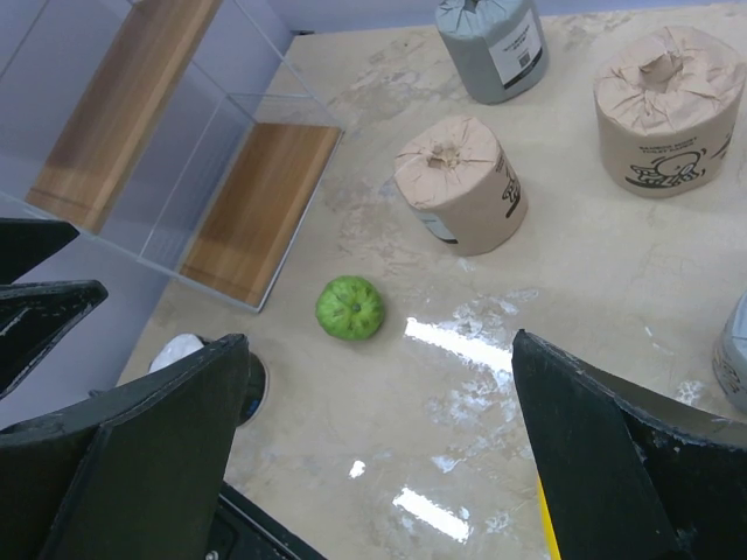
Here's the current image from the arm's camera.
After mirroring the image left-to-right, on which side of the gripper, left or right, would the tan roll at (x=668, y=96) sit? Answer in JSON.

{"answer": "left"}

Which way, left or right in the image, would the green fruit at (x=348, y=306) be shoved if the tan roll were pushed straight into it? Answer in JSON.

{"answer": "left"}

